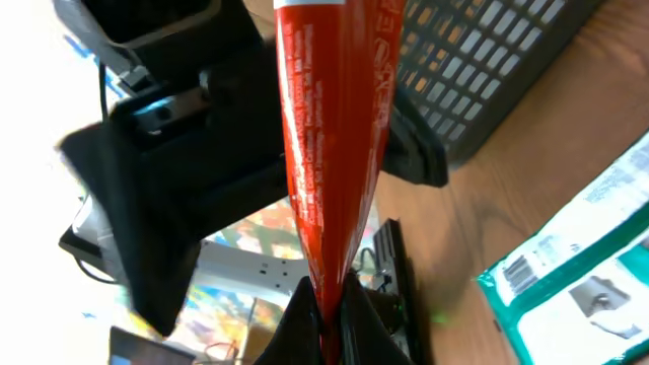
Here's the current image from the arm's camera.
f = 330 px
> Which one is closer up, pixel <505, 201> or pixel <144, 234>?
pixel <144, 234>
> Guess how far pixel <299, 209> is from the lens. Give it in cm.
7.7
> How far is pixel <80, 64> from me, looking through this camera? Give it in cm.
86.6
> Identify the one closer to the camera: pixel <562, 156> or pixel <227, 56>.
pixel <227, 56>
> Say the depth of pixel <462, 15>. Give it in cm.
38.8
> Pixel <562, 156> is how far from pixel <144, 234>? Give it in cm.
41.9
